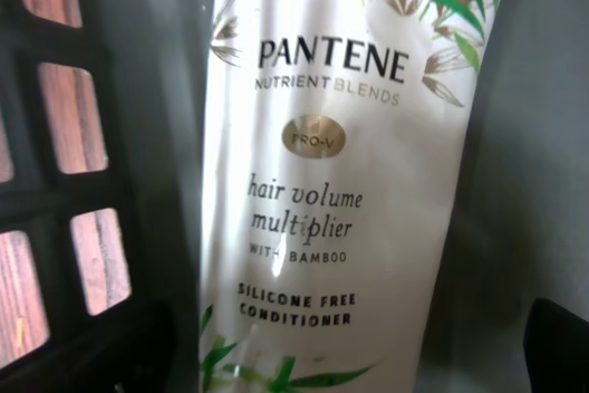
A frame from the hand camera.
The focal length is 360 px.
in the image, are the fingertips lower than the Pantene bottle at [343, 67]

Yes.

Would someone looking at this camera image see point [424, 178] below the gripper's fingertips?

No.

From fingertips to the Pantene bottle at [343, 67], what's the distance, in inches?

About 2.5 in.

